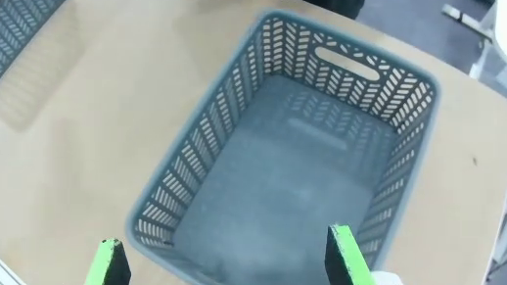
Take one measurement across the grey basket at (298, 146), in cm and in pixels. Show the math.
Real size ≈ 22.1 cm
Opposite edges: (195, 114), (395, 228)
Size in the image = √((395 − 195)² + (228 − 114)²) = 230 px
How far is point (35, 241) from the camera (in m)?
0.434
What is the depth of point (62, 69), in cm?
53.6
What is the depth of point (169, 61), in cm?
52.5
